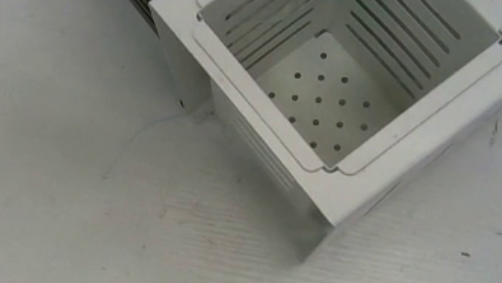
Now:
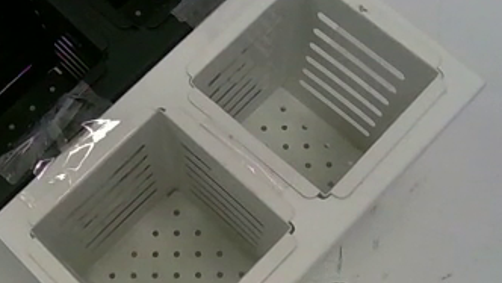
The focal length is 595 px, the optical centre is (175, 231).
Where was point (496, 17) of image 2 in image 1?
out of view
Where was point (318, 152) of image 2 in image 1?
hidden
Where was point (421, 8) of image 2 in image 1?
out of view
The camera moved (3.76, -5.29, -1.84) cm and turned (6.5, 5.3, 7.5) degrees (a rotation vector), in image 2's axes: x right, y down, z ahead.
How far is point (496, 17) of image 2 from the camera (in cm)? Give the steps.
Match in image 1: out of view, so can't triangulate
Depth: about 39.2 cm
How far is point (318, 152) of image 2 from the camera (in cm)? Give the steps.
Match in image 1: hidden, so can't triangulate
Depth: about 35.0 cm
